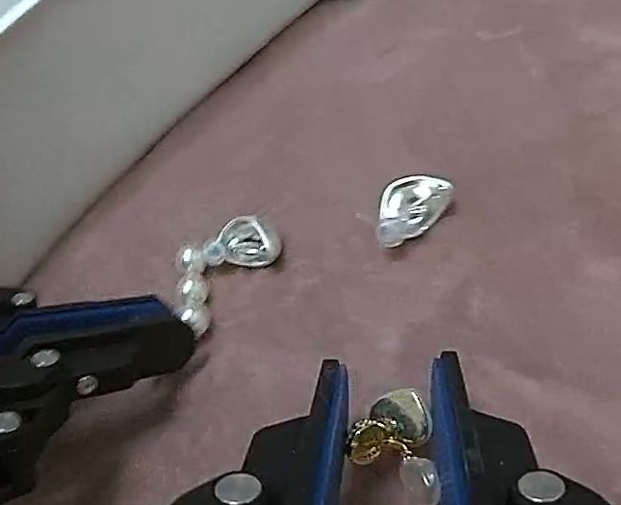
The spot at <409, 188> has a depth from the camera of 0.19 meters.
The spot at <10, 284> has a depth from the camera of 0.24 meters.
The spot at <491, 326> has a depth from the camera of 0.15 meters.
